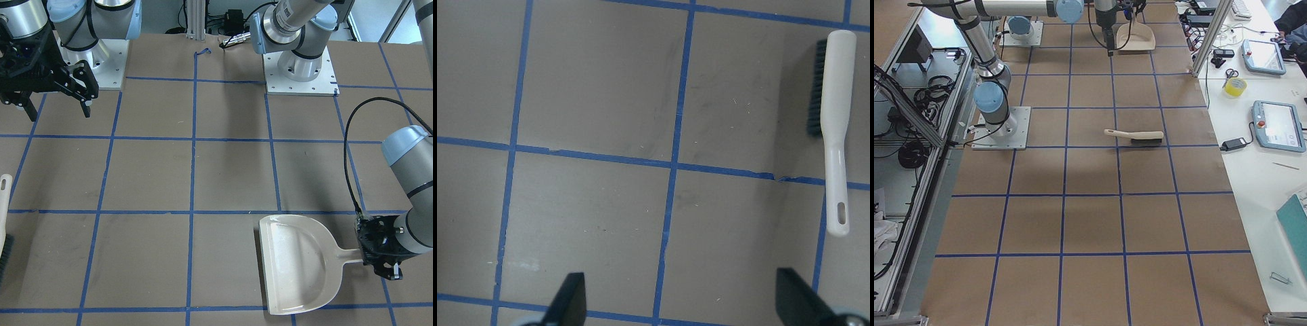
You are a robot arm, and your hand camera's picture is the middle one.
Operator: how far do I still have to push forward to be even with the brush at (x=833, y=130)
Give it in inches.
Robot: About 10.8 inches, forward only.
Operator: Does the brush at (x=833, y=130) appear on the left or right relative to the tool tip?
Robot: Right, judging by the image.
